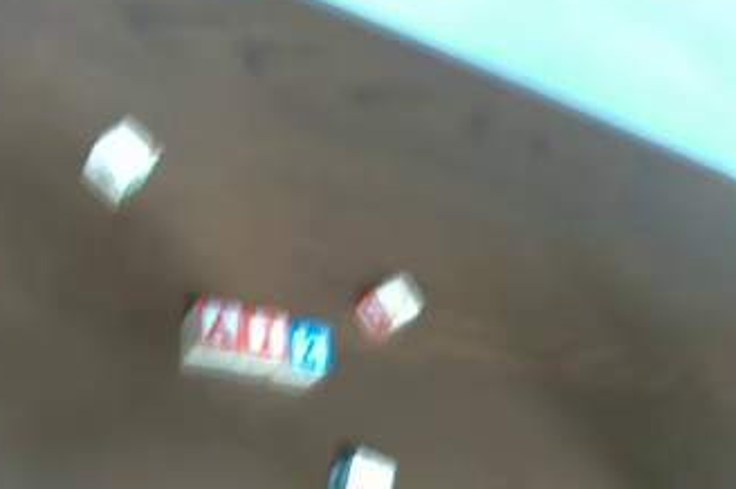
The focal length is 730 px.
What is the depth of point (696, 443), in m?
0.717
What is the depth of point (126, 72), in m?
0.512
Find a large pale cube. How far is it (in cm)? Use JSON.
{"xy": [126, 153], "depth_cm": 45.5}
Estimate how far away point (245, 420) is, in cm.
46.3
